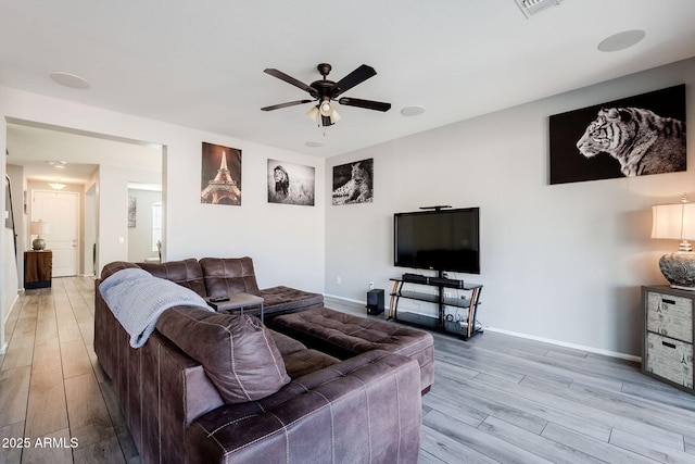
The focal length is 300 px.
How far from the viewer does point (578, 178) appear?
324 cm

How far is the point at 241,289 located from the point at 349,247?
2259 mm

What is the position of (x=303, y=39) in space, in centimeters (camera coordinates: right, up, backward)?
(-34, 149, -236)

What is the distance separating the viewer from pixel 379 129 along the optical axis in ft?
14.5

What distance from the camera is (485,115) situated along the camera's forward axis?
12.8 feet

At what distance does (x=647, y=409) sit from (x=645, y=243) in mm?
1532

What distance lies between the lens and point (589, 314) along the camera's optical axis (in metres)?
3.18

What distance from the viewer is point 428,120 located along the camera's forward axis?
407 cm

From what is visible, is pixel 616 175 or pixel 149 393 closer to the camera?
pixel 149 393

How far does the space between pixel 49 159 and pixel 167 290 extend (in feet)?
21.1

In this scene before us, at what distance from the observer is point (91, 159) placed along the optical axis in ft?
19.3

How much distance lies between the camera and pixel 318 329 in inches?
101

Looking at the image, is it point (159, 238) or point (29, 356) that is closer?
point (29, 356)

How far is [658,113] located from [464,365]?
2.95 metres

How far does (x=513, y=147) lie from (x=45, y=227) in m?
9.66

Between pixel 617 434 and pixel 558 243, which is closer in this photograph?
pixel 617 434

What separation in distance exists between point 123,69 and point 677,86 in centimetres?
499

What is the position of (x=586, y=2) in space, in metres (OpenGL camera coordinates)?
(1.57, 1.50, -2.00)

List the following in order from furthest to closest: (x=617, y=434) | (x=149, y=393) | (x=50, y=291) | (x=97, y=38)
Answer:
(x=50, y=291), (x=97, y=38), (x=617, y=434), (x=149, y=393)

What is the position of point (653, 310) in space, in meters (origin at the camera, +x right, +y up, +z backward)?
(2.61, -0.67, -2.60)

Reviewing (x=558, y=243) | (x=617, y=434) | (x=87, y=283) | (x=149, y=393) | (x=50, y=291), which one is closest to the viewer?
(x=149, y=393)

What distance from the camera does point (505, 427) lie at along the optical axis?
1.95 metres

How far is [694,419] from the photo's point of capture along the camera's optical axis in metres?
2.03
